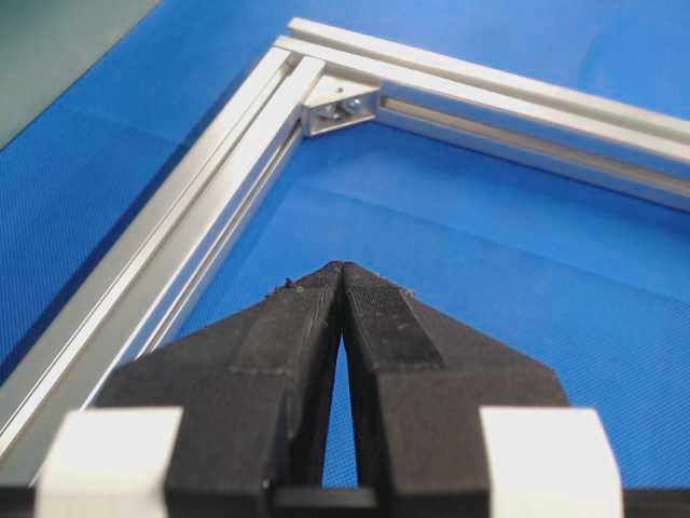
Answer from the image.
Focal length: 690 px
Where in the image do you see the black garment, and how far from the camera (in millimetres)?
Not in this picture.
